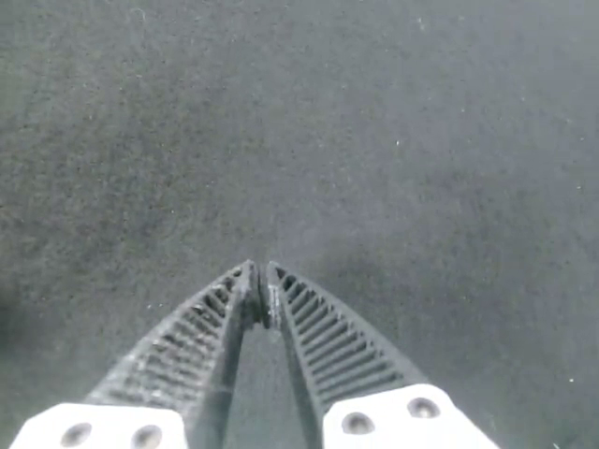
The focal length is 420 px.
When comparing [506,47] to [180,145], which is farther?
[506,47]

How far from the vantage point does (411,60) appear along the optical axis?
0.24 meters

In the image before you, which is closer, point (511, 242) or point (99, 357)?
point (99, 357)

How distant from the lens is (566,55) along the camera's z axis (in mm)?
261

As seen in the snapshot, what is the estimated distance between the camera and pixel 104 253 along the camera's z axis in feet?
0.59

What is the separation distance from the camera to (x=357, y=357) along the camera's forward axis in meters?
0.09

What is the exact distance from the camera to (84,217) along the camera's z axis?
185 mm

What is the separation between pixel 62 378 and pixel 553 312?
0.686 feet

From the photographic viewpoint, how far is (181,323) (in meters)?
0.10

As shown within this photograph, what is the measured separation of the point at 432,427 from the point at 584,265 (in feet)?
0.58

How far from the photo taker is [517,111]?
238mm

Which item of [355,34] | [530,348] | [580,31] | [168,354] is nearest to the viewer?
[168,354]

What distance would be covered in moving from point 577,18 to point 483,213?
0.17 meters

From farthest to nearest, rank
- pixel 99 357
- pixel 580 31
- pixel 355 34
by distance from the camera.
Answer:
1. pixel 580 31
2. pixel 355 34
3. pixel 99 357

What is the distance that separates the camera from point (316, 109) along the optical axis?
0.22m

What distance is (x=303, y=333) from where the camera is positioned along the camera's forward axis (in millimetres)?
105

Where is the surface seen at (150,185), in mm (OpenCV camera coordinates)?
(-66, -15, 194)

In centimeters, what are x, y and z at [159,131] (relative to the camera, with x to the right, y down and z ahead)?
(-6.5, -4.2, 20.5)

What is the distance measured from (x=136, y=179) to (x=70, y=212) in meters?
0.03

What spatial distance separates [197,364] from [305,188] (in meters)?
0.12

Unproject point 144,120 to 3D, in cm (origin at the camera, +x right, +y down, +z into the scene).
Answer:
(-7.3, -4.8, 20.6)

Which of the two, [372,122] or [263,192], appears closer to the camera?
[263,192]

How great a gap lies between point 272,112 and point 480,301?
134 millimetres
